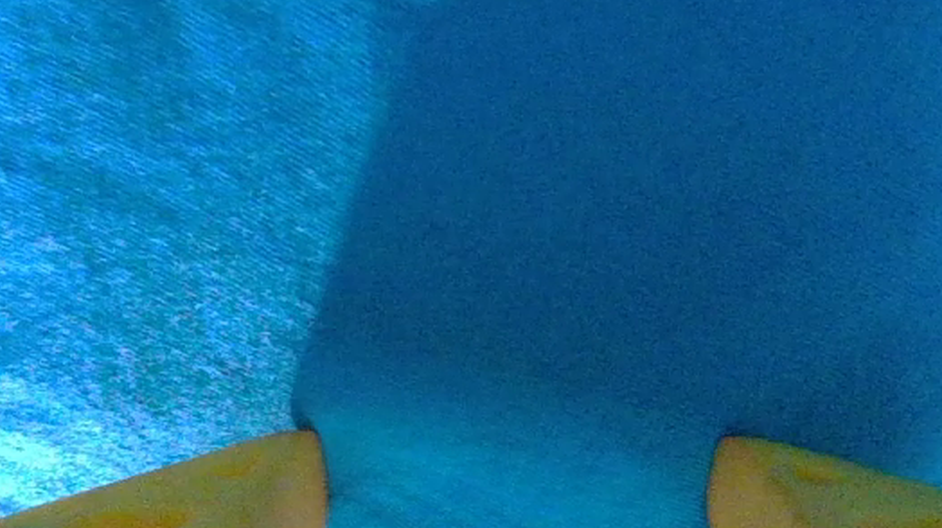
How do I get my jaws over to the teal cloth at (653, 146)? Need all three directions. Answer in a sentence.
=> For the tool tip to get to the teal cloth at (653, 146), move it 1.3 cm right, 4.7 cm up and 0.2 cm back.
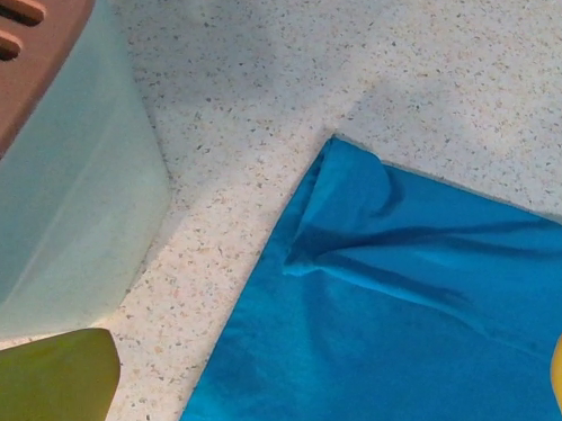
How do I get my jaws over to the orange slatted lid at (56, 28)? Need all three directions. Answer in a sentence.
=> For the tool tip to get to the orange slatted lid at (56, 28), move it 7.3 cm left, 6.0 cm up and 5.2 cm forward.
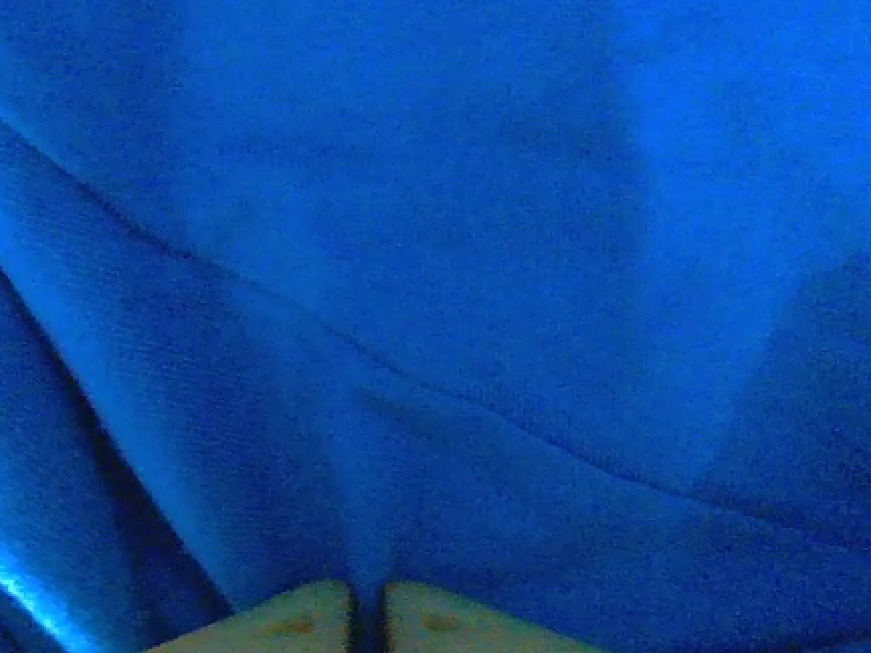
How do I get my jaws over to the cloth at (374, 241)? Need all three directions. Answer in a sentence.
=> For the tool tip to get to the cloth at (374, 241), move it 0.0 cm right, 4.4 cm up and 0.9 cm forward.
